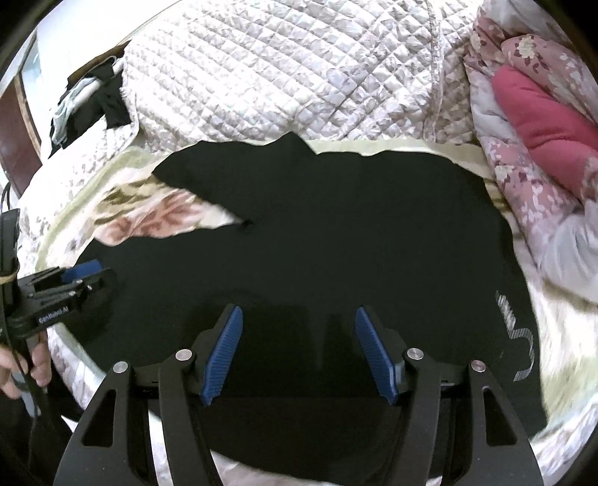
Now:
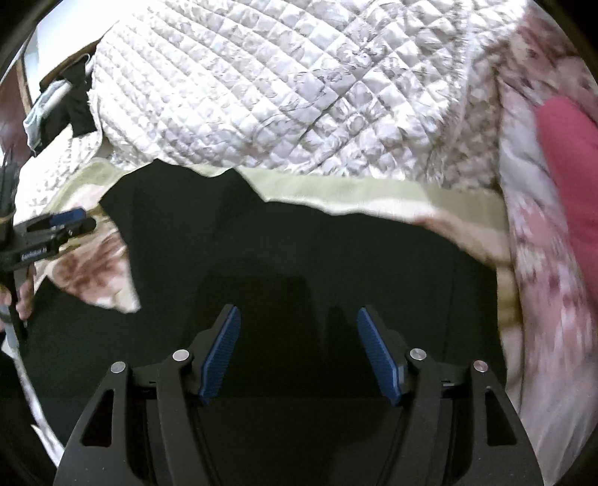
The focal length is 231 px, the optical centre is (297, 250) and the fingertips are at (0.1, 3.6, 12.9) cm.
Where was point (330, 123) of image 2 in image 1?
[352, 104]
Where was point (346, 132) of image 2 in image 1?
[363, 110]
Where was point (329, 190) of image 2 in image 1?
[360, 146]
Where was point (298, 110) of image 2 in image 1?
[330, 95]
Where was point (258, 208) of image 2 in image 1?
[308, 163]
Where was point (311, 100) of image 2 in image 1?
[339, 88]
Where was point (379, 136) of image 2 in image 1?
[387, 111]
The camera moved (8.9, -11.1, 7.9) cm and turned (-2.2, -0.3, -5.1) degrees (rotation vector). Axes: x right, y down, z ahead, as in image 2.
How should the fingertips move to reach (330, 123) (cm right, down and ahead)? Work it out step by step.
Match in image 1: (352, 104)
Lens distortion: too large to triangulate
Depth by eye ≈ 28.4 cm
Right of the camera ≈ 4.7 cm
Down from the camera ≈ -17.8 cm
Offset = (right, down, depth) - fingertips = (4.7, -17.8, 28.4) - (0.1, 3.6, 12.9) = (4.6, -21.4, 15.5) cm
Between the fingers? no
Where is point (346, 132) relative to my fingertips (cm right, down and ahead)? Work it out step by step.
Match in image 1: (363, 110)
Lens distortion: too large to triangulate
Depth by eye ≈ 28.8 cm
Right of the camera ≈ 7.0 cm
Down from the camera ≈ -16.7 cm
Offset = (right, down, depth) - fingertips = (7.0, -16.7, 28.8) - (0.1, 3.6, 12.9) = (6.9, -20.3, 15.9) cm
Between the fingers? no
